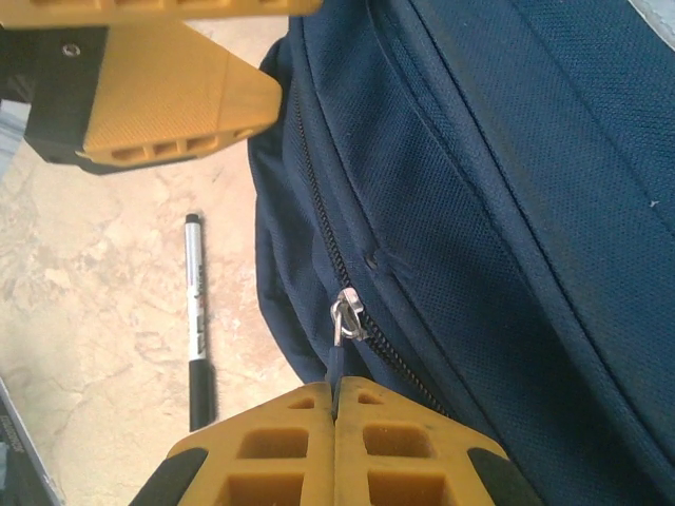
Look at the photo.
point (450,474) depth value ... 0.058 metres
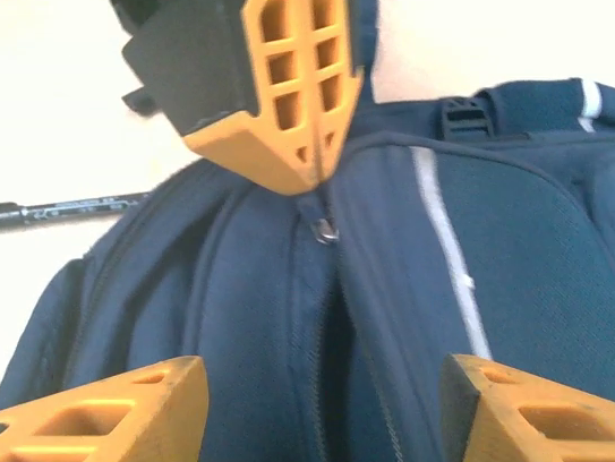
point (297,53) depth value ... 0.119 metres
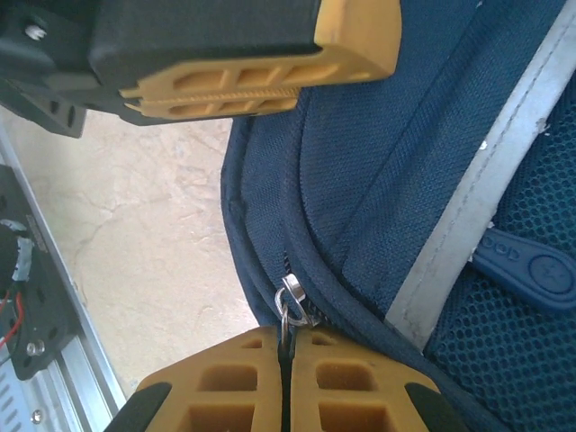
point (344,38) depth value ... 0.061 metres
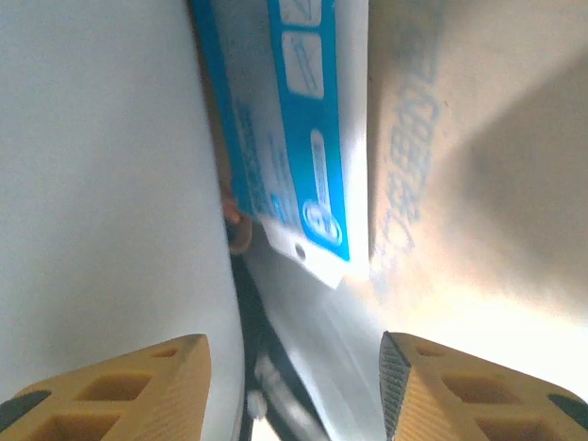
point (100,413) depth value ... 0.059 metres
